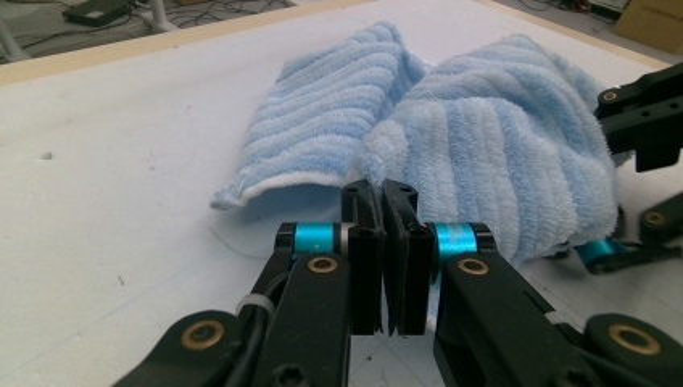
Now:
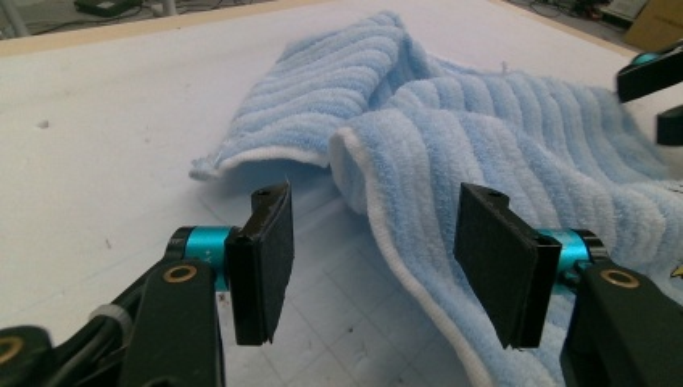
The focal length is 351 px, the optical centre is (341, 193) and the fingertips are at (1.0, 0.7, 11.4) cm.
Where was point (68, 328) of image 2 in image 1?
[85, 372]
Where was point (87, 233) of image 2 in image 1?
[99, 269]
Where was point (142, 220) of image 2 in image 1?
[154, 252]
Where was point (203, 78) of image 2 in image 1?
[204, 99]
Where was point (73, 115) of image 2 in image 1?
[76, 144]
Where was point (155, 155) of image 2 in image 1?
[161, 183]
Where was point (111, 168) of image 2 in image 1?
[119, 199]
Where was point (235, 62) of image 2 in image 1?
[234, 80]
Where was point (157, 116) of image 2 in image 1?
[160, 142]
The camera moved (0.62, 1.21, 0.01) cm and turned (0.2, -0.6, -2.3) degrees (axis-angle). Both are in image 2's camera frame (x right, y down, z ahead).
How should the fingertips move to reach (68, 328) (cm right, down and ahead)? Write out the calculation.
Same point in image 1: (85, 372)
Lens distortion: small
With the camera's turn undone = (85, 372) rotated by (-0.2, 0.6, 2.3) degrees = (83, 362)
Parallax in y = 362 − 328 = 34 px
Pixels from centre = 362 − 193 = 169 px
Depth = (focal length × move down − pixels from centre × move ahead) ÷ parallax = (351 × 1.21 − 169 × 0.01) ÷ 34 = (424.71 − 1.69) ÷ 34 = 423.02 ÷ 34 = 12.4 cm
Right of the camera ≈ -9.8 cm
Down from the camera ≈ 4.8 cm
From the fingertips = (right, down, depth) − fingertips = (-9.8, 4.8, 12.4) − (1.0, 0.7, 11.4) = (-10.8, 4.1, 1.0) cm
Is that point where the fingertips would close? no
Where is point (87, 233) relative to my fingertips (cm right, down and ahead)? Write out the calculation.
Same point in image 1: (99, 269)
Lens distortion: small
With the camera's turn undone = (99, 269) rotated by (-0.2, 0.6, 2.3) degrees = (101, 260)
Parallax in y = 260 − 233 = 27 px
Pixels from centre = 260 − 193 = 67 px
Depth = (focal length × move down − pixels from centre × move ahead) ÷ parallax = (351 × 1.21 − 67 × 0.01) ÷ 27 = (424.71 − 0.67) ÷ 27 = 424.04 ÷ 27 = 15.7 cm
Right of the camera = (x − centre x) × depth ÷ focal length = (87 − 341) × 15.7 ÷ 351 = -11.4 cm
Down from the camera = (y − centre y) × depth ÷ focal length = (233 − 193) × 15.7 ÷ 351 = 1.8 cm
From the fingertips = (right, down, depth) − fingertips = (-11.4, 1.8, 15.7) − (1.0, 0.7, 11.4) = (-12.4, 1.1, 4.3) cm
Is that point where the fingertips would close? no
